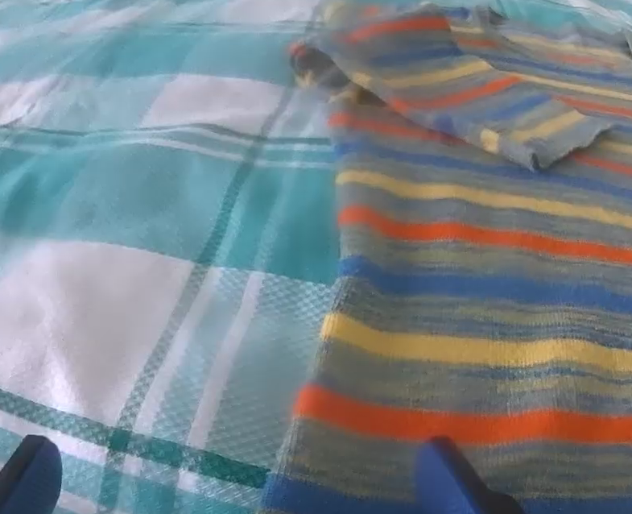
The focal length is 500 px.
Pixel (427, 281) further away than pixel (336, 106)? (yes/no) No.
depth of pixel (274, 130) Pixel (274, 130) sits about 252 mm away.
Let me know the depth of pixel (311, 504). Pixel (311, 504) sits about 113 mm away.
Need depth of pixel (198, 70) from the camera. It's 307 mm away.
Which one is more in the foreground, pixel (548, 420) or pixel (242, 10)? Looks like pixel (548, 420).
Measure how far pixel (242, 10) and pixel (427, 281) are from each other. That's roughly 328 mm.
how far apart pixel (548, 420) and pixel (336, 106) Approximately 191 mm.
